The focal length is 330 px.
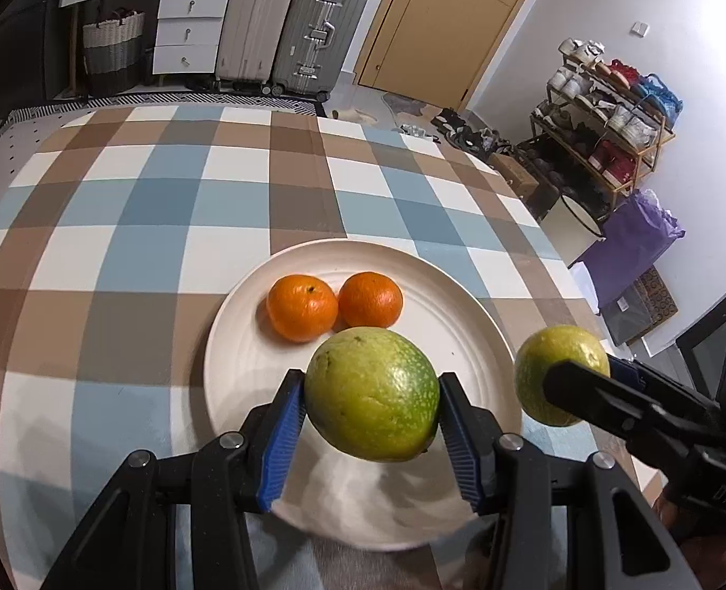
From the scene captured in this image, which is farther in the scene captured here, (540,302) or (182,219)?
(540,302)

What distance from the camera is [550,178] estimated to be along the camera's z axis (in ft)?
4.638

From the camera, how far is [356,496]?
6.35 inches

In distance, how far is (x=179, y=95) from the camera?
1351 millimetres

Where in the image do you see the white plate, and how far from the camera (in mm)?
[243, 365], 186 mm

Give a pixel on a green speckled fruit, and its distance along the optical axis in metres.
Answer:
(373, 394), 0.099 metres

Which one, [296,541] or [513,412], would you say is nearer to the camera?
[296,541]

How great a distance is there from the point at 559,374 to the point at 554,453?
0.181 metres

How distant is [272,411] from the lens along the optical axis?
0.300ft

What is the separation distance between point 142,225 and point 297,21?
1.715m

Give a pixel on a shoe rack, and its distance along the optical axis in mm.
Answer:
[608,122], 1046 mm

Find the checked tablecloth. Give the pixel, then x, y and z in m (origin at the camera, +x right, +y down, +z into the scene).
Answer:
[132,217], at (-0.204, -0.068, 0.229)

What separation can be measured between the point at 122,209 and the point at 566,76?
1946 millimetres

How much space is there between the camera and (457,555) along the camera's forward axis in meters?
0.155

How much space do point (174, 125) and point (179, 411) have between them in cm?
36.2

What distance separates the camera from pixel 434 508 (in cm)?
16.3

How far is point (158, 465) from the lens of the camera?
0.066 metres

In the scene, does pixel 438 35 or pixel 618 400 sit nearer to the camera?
pixel 618 400

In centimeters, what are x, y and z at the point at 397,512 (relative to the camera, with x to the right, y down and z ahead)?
(1.9, 12.8, 15.9)

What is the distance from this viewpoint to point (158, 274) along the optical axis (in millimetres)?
210

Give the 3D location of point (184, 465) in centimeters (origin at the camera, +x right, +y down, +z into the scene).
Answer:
(-4.8, 4.5, 6.9)
